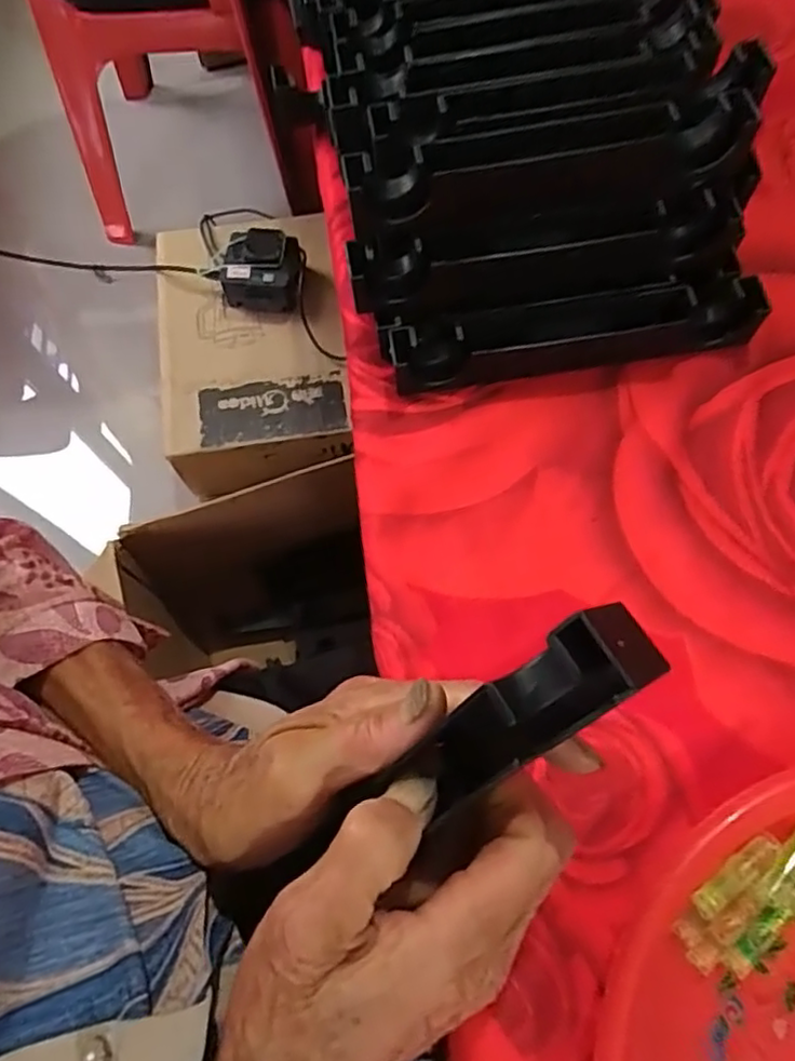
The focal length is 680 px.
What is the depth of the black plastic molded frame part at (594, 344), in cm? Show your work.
Edges: (391, 361), (770, 310)
Physical size ~ 21.0 cm
Size in pixels = sqrt((770 - 391)**2 + (361 - 310)**2) = 382 px
Distance = focal length * physical size / size in pixels = 680 * 21.0 / 382 = 37.4 cm
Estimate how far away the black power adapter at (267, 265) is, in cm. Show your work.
Edges: (263, 227), (263, 313)
Physical size ~ 10.0 cm
Size in pixels = 313 - 227 = 86 px
Distance = focal length * physical size / size in pixels = 680 * 10.0 / 86 = 79.1 cm
